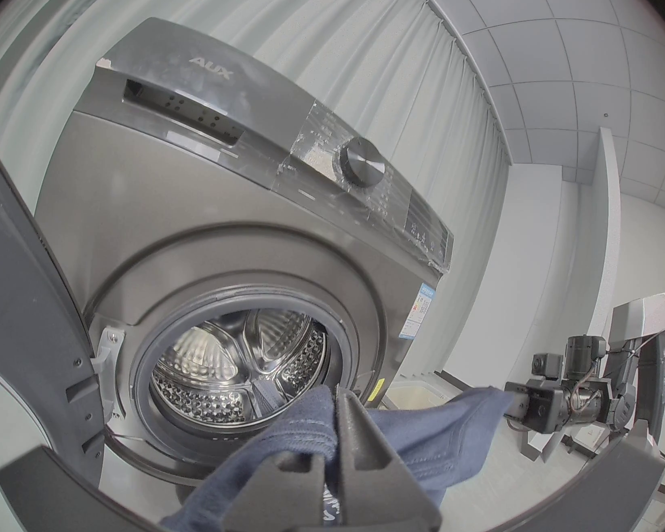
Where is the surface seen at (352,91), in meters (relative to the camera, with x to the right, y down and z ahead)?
(0.093, -0.800, 0.799)

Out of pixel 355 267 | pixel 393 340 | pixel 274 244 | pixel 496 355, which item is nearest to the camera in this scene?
pixel 274 244

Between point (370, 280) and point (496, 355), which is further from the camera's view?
point (496, 355)

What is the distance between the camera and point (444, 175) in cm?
127.9

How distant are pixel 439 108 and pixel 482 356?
7.606 feet

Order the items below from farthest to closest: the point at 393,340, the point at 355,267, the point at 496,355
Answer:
the point at 496,355 > the point at 393,340 > the point at 355,267

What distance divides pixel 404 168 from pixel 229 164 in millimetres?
1104

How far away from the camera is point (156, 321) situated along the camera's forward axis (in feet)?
0.536

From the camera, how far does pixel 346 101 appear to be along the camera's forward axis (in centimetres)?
80.2

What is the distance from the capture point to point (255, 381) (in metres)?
0.554

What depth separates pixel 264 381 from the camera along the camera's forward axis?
53.5 centimetres

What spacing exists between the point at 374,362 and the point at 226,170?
36.7 centimetres

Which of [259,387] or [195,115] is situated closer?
[195,115]

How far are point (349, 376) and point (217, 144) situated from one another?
0.364 meters

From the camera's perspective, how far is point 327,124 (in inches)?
8.22

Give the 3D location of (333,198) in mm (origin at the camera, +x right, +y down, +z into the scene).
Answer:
(1, -76, 229)

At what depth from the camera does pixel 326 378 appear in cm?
34.9

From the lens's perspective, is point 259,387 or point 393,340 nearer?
point 393,340

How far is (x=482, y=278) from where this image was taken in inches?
83.26

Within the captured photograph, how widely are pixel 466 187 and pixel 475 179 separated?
210mm

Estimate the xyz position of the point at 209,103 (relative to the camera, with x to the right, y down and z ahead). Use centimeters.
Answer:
(-10.2, -13.9, 13.5)

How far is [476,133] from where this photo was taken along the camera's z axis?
148.2 centimetres

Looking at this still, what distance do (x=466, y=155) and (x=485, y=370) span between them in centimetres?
208.5
